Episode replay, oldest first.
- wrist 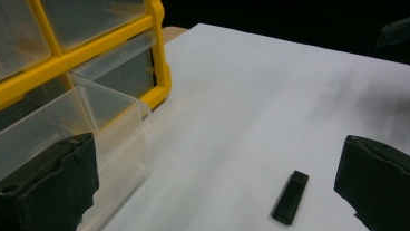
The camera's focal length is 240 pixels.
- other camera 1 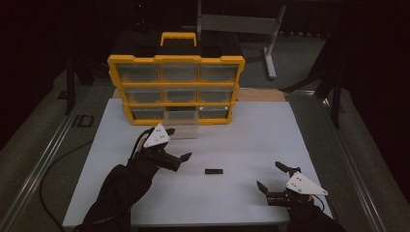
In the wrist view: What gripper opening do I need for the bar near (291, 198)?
18 millimeters or so.

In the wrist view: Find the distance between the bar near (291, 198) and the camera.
Estimated at 230 millimeters.

